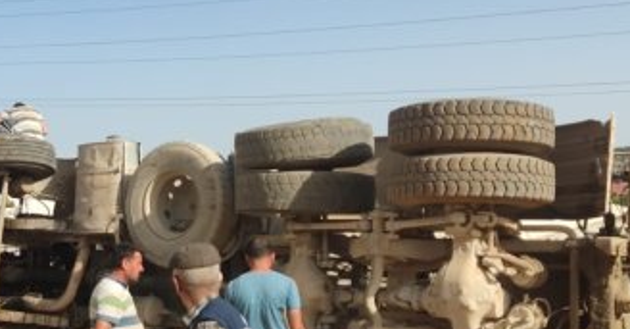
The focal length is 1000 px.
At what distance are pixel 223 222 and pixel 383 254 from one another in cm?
155

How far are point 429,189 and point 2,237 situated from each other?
4.74 meters

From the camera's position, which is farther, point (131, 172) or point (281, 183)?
point (131, 172)

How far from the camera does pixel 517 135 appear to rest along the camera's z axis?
629cm

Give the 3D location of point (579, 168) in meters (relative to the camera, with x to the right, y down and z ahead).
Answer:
(1.76, 0.03, 6.92)

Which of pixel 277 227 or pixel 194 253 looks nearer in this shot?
pixel 194 253

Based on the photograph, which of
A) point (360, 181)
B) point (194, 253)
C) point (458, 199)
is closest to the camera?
point (194, 253)

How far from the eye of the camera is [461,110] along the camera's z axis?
6288 millimetres

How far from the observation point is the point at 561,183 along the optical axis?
7.05 meters

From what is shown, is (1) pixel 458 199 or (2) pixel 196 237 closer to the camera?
(1) pixel 458 199

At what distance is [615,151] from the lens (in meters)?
6.88

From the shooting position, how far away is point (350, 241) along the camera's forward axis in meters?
7.43

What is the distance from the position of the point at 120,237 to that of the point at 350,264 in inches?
80.9

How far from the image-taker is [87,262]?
8.89m

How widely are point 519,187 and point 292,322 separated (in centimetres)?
160

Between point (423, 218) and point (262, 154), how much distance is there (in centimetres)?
131

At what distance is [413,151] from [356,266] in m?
1.67

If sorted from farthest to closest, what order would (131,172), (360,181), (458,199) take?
(131,172) > (360,181) > (458,199)

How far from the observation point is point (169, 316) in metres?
8.13

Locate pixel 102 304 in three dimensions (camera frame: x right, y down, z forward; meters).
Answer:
(-1.23, 0.81, 5.72)

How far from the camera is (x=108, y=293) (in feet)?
18.9

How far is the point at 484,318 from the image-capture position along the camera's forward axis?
21.6 feet

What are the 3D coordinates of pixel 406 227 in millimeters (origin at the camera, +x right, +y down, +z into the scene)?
(607, 426, 6816)
